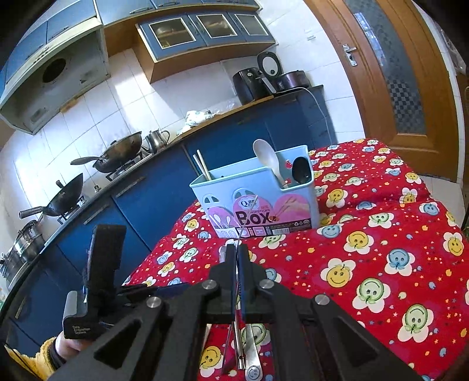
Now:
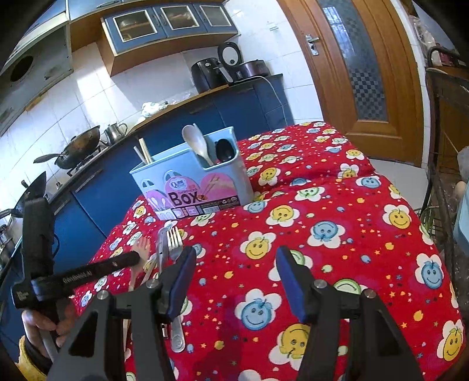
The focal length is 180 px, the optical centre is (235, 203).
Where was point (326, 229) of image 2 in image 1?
[400, 257]
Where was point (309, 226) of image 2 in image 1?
[385, 254]
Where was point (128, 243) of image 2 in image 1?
[181, 259]
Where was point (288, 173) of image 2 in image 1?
[355, 196]
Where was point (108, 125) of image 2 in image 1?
[149, 131]
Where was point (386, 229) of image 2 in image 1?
[446, 256]
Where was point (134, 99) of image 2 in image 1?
[176, 106]
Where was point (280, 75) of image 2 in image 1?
[321, 86]
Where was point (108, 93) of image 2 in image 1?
[148, 99]
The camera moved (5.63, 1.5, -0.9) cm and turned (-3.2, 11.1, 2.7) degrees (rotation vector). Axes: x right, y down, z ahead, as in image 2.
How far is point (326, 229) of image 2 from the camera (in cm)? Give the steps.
In image 1: (400, 257)
Lens distortion: too large to triangulate
Depth by eye ≈ 16.7 cm
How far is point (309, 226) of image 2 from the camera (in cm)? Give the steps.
In image 1: (385, 254)
Lens distortion: too large to triangulate
Depth by eye ≈ 18.0 cm
